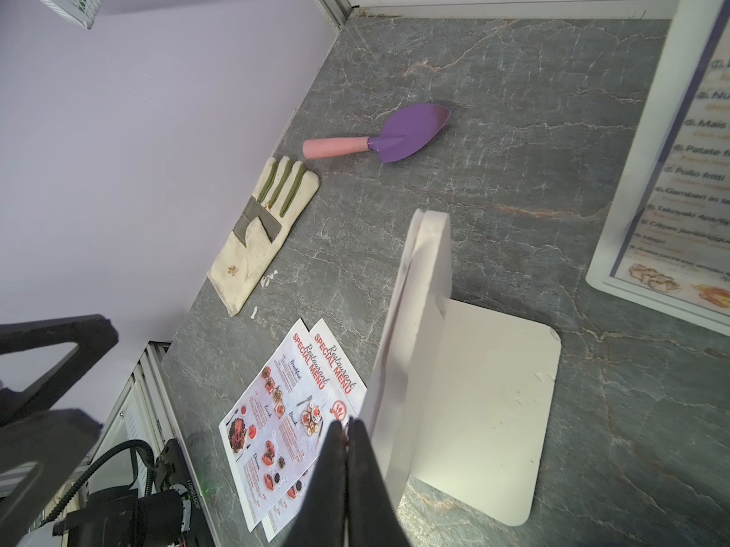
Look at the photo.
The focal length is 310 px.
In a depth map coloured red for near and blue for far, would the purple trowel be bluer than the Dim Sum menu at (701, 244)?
yes
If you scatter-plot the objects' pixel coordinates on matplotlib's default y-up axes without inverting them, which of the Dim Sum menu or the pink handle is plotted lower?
the pink handle
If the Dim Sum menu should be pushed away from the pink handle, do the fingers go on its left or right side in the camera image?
left
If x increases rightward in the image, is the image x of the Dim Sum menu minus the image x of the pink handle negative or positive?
positive
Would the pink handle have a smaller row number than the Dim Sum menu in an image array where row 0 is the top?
yes
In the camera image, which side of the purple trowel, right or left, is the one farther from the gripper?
right
